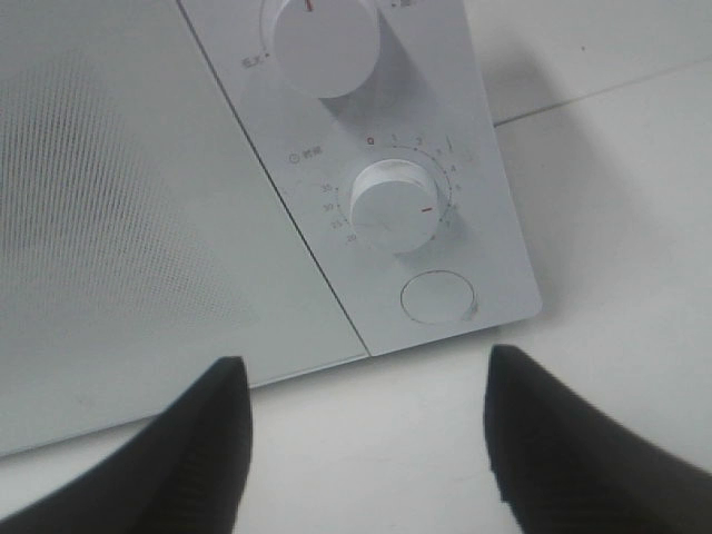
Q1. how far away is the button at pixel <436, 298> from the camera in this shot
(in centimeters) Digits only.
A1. 26.6

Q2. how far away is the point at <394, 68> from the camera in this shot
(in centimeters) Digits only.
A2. 20.5

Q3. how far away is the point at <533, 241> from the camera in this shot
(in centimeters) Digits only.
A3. 35.5

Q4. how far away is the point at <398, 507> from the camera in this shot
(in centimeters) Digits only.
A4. 23.9

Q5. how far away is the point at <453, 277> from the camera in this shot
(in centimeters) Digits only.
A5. 25.8

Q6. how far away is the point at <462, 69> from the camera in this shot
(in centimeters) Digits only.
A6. 20.4

